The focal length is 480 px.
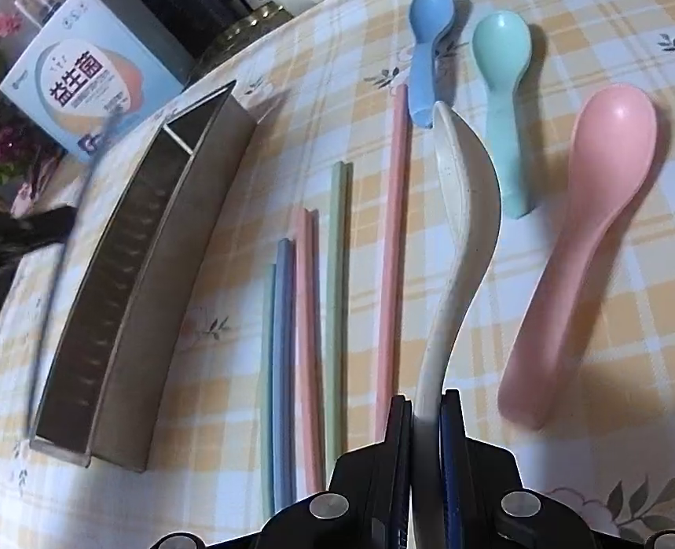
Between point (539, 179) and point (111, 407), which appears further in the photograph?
point (111, 407)

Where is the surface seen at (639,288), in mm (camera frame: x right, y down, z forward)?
(105, 4, 147)

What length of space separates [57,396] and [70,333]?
0.04m

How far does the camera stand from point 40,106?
66.0 cm

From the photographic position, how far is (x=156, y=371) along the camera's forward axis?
0.868ft

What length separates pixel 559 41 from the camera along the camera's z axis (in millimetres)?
241

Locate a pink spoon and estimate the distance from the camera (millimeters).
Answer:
[589,215], 163 millimeters

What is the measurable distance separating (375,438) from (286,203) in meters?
0.16

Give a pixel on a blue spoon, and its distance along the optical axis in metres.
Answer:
(430, 42), 0.274 metres

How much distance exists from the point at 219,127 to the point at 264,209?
0.09 meters

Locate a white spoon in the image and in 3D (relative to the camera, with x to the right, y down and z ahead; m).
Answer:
(461, 183), at (0.033, -0.025, 0.126)

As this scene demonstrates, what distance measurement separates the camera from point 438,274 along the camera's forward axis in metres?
0.20

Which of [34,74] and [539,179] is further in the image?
[34,74]

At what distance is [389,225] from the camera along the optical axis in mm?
230

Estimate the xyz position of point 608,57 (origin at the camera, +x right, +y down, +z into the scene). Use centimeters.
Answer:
(14.0, -12.0, 21.3)

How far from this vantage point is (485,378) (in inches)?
6.47

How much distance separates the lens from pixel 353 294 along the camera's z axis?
0.724 ft

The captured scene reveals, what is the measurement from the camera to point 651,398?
0.13 metres

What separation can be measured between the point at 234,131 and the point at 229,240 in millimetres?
96

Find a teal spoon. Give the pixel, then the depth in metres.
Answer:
[503, 89], 0.216 metres
